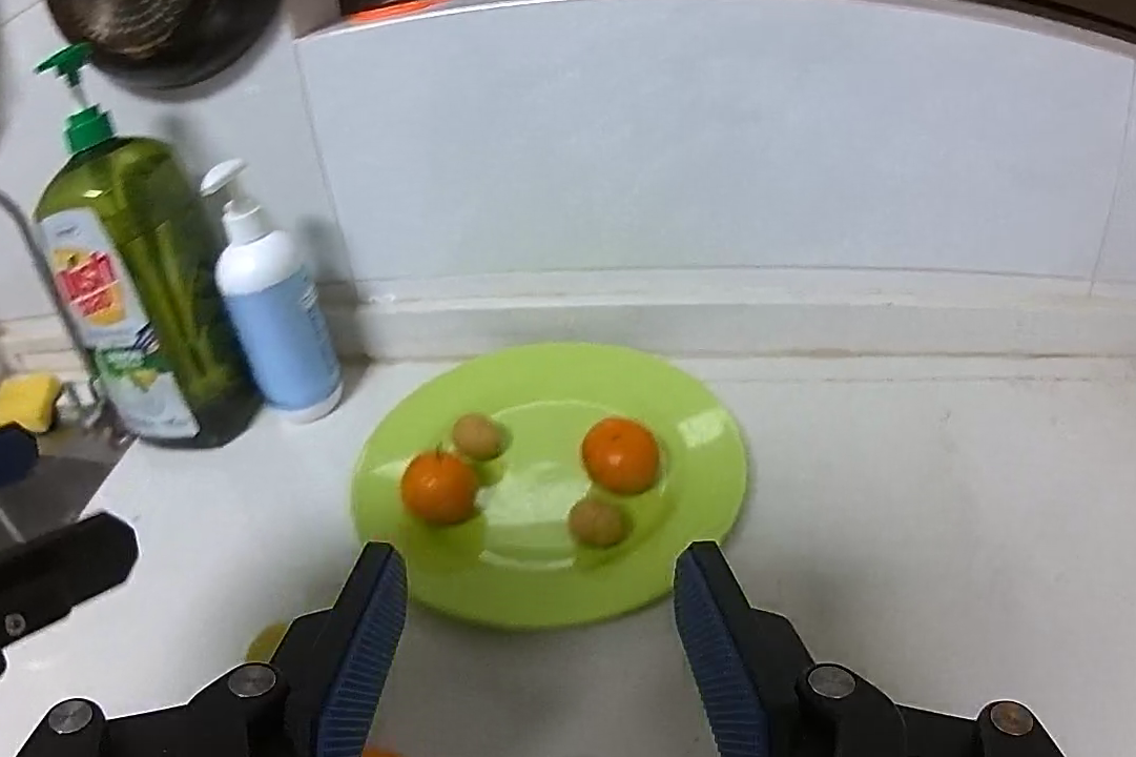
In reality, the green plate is 22 cm wide.
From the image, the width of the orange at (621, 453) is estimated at 4 cm.
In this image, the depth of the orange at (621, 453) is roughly 33 cm.
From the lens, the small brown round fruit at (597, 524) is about 31 cm away.
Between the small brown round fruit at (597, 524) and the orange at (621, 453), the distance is 4 cm.
